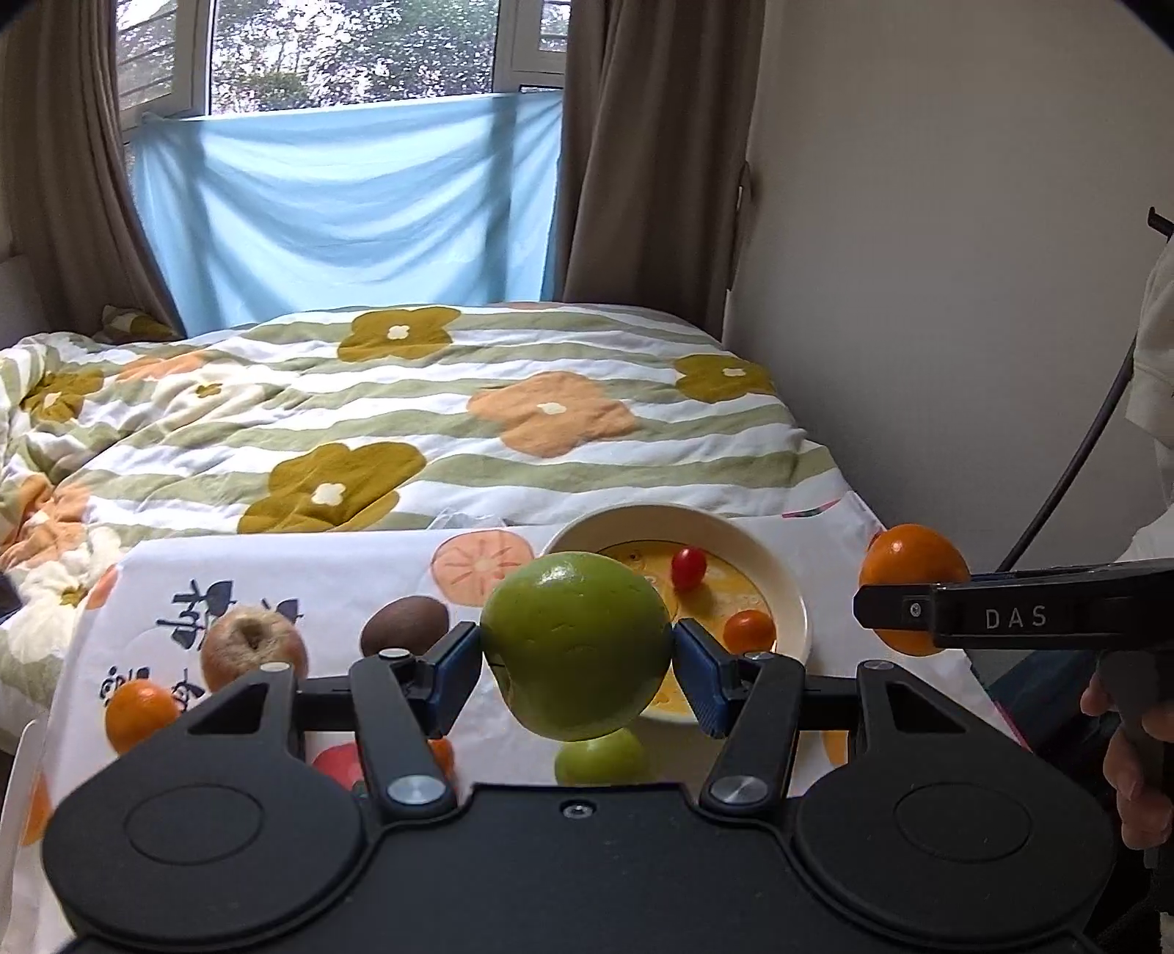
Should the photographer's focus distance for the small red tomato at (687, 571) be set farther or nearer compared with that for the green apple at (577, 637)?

farther

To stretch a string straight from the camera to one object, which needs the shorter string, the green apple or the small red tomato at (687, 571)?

the green apple

